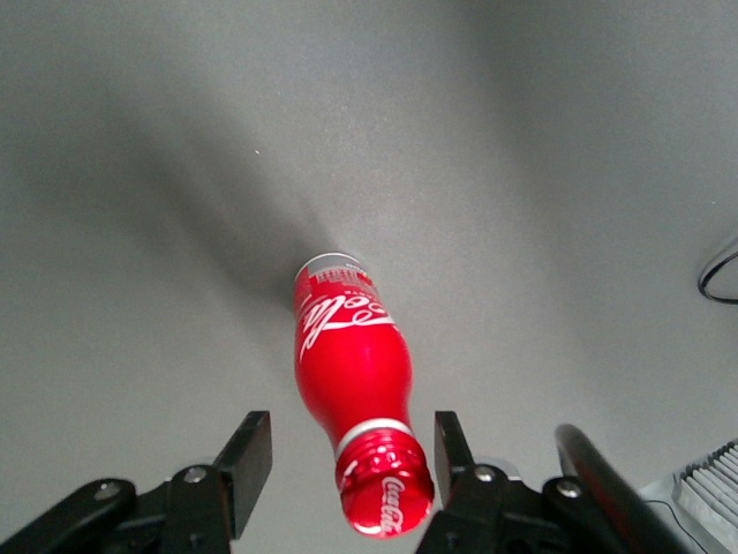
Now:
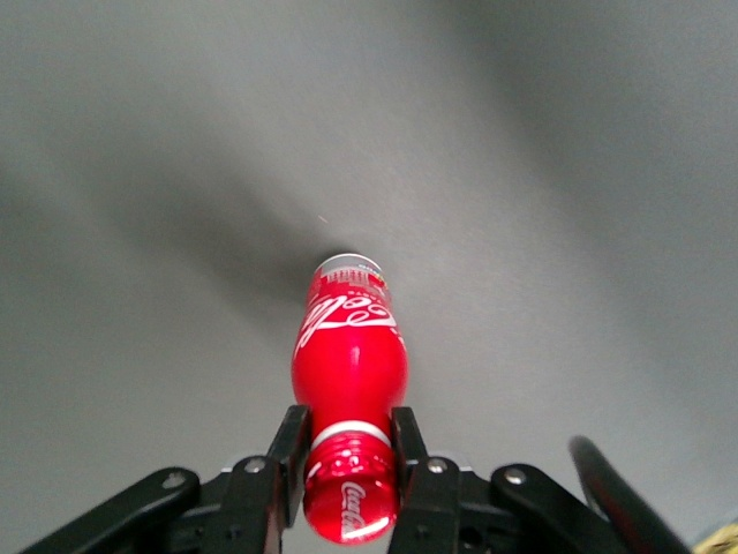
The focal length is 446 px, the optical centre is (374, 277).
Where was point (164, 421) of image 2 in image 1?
[40, 367]
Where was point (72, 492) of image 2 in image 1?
out of view
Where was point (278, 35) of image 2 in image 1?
out of view
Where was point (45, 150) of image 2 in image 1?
out of view
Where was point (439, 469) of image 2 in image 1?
on the gripper
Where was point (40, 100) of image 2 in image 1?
out of view
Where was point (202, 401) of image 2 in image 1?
[92, 347]
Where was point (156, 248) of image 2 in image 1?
[43, 155]
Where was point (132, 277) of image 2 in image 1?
[6, 187]
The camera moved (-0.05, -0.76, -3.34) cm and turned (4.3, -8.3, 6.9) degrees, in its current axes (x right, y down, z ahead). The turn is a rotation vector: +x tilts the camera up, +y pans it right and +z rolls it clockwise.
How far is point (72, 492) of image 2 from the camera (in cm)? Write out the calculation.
Same point in image 1: out of view, so can't triangulate
Estimated depth ≈ 31.8 cm
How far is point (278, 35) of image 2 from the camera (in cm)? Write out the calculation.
Same point in image 1: out of view, so can't triangulate
Estimated depth ≈ 27.1 cm
